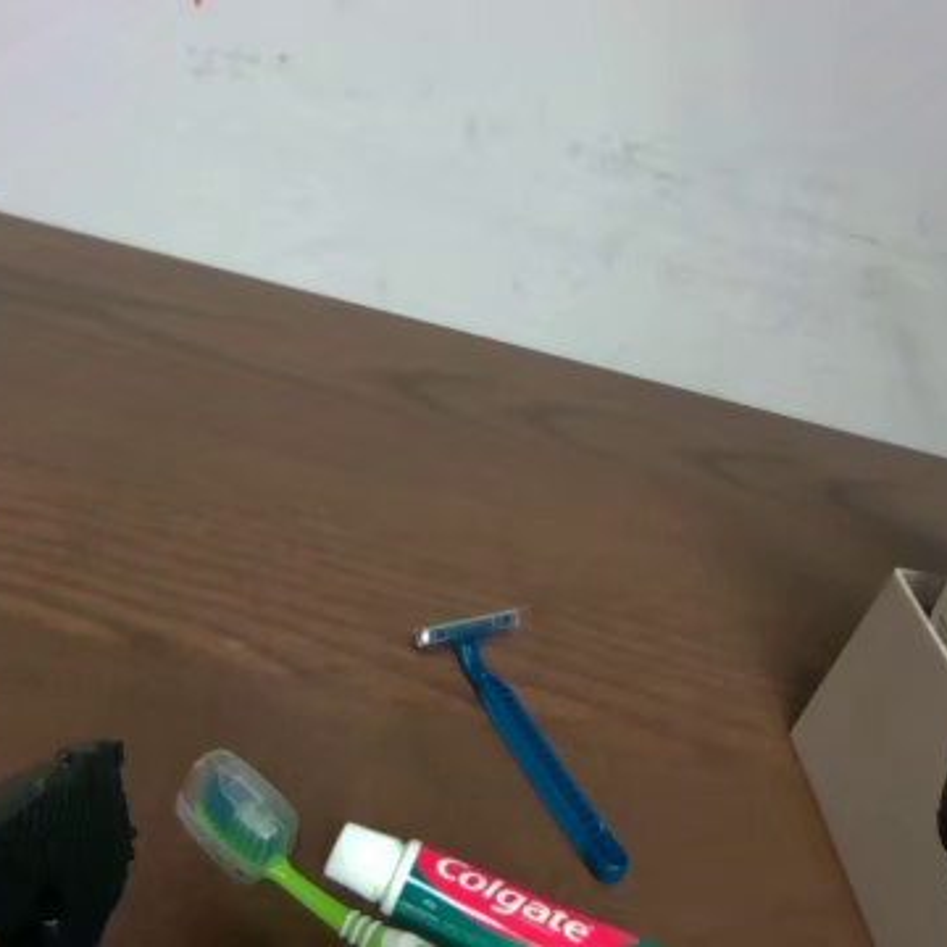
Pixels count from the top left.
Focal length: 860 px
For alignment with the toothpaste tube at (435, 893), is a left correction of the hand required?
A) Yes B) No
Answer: A
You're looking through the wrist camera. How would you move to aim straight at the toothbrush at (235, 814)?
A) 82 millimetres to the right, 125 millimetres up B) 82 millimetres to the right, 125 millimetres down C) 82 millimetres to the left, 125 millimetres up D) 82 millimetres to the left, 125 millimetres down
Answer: D
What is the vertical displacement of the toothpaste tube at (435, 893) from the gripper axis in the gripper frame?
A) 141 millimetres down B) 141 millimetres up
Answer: A
